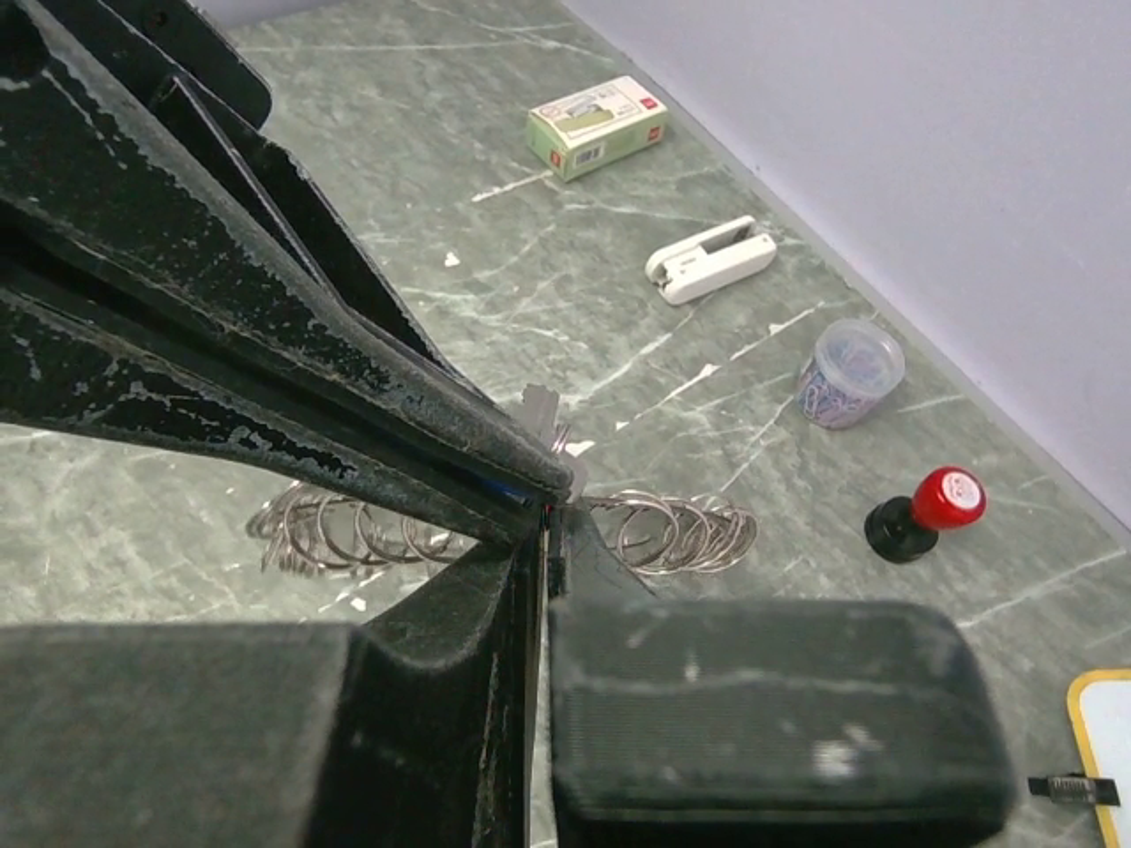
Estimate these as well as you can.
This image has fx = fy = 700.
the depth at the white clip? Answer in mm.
516
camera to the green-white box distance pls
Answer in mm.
569
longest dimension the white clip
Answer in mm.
100
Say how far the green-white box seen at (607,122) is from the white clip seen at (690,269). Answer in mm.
155
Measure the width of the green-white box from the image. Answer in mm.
62
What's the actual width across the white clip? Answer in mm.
43
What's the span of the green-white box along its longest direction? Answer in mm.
119
